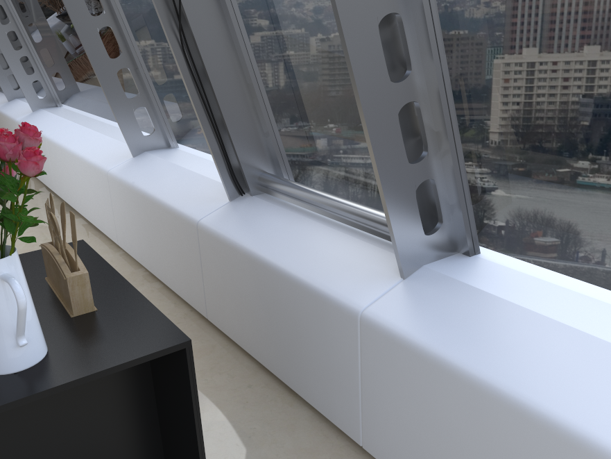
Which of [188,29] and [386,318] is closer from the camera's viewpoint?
[386,318]

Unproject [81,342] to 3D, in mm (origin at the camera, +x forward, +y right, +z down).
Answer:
(1613, -593, 299)

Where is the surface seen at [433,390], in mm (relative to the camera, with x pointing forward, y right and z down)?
(1944, 401, 506)

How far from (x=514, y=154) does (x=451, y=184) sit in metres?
0.32

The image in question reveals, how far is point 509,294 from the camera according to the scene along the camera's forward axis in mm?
2051

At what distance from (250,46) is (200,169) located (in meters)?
1.16

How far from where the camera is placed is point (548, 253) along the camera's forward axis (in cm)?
206

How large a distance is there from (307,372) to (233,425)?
1.29 feet

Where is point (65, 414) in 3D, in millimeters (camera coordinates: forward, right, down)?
(1800, -709, 547)

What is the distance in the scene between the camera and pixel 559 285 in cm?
209

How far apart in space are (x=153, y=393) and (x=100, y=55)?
2.99m

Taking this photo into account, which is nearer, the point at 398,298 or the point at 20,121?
the point at 398,298

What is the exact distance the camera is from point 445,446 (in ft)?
6.41

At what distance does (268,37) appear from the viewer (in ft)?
9.14

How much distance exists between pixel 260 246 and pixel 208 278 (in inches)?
23.6

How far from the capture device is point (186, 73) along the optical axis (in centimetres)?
301

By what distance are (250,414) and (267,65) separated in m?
1.61

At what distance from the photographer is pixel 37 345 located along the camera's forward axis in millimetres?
1518

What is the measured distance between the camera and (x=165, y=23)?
289 cm

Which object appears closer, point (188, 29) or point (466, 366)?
point (466, 366)

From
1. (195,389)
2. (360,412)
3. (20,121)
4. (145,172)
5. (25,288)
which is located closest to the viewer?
(25,288)

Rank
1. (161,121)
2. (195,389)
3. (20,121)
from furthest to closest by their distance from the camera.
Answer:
(20,121) > (161,121) > (195,389)

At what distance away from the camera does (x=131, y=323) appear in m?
1.71
